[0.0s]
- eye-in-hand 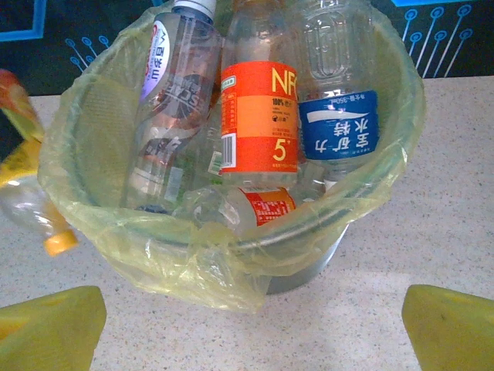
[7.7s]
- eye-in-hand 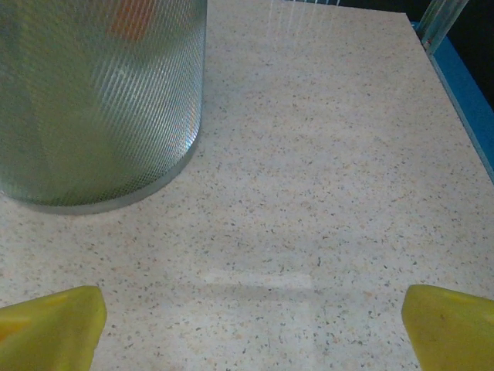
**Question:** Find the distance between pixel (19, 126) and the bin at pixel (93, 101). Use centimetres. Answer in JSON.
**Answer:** {"value_cm": 5.2}

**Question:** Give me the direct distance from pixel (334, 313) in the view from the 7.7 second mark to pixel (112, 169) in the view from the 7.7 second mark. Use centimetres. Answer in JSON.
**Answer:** {"value_cm": 20.5}

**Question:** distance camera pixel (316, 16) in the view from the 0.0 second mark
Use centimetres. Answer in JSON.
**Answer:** {"value_cm": 22.5}

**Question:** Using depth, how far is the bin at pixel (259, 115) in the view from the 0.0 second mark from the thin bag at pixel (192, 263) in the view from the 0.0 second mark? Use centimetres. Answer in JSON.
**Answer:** {"value_cm": 10.8}

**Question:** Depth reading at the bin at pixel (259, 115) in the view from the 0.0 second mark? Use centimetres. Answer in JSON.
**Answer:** {"value_cm": 20.8}

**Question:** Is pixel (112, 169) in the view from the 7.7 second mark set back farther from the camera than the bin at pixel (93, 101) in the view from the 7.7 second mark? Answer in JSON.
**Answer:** {"value": true}

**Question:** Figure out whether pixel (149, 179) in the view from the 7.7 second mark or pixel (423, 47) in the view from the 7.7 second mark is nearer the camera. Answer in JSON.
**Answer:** {"value": "pixel (149, 179) in the view from the 7.7 second mark"}

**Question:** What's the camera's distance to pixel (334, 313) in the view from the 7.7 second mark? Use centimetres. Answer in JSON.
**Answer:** {"value_cm": 23.3}

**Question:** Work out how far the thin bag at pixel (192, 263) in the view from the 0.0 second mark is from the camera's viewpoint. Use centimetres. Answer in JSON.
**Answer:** {"value_cm": 15.8}

